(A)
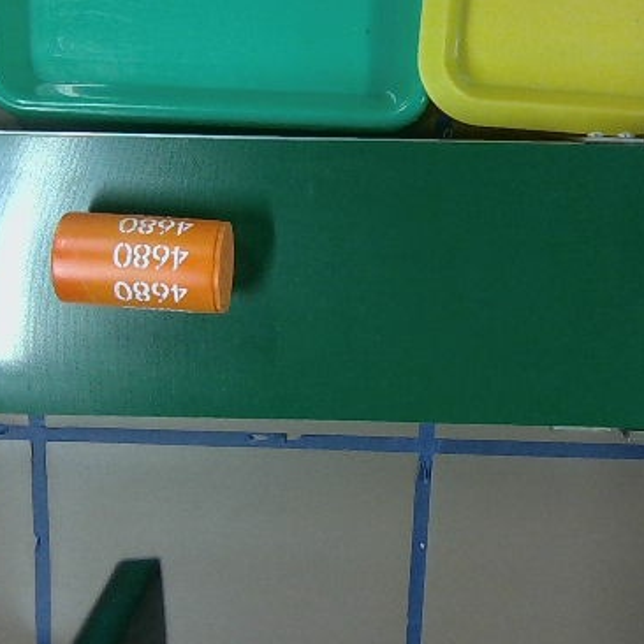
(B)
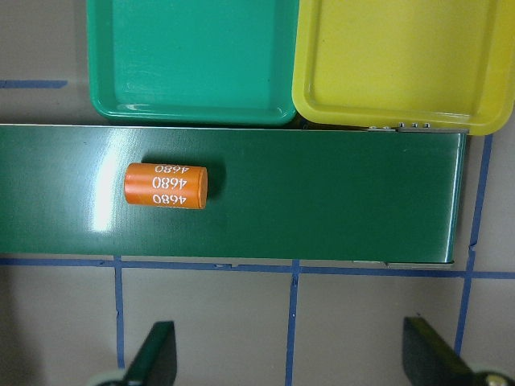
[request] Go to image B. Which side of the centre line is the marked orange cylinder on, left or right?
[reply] Left
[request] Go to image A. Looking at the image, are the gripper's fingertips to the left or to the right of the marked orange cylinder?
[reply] Right
